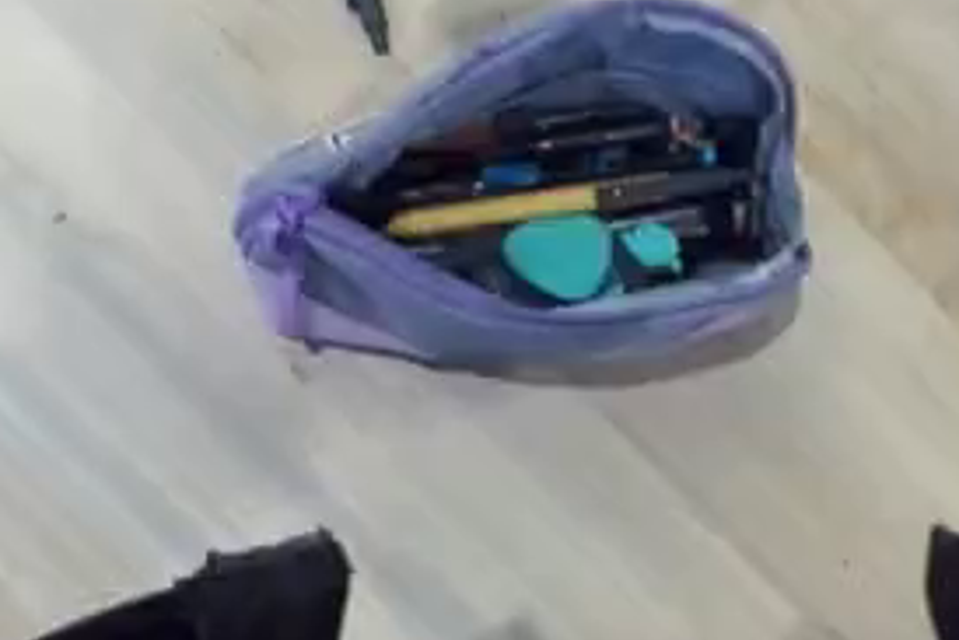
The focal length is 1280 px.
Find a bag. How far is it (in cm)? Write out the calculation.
Location: (656, 50)
Edge pixels: (238, 220), (791, 164)
Span in pixels = sqrt((791 - 238)^2 + (220 - 164)^2) = 556 px
Real span ≈ 20.5 cm
Distance = focal length * real span / span in pixels = 1280 * 20.5 / 556 = 47.2 cm
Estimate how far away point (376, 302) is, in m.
0.48
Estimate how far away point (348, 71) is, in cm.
52.8
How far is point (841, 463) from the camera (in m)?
0.54
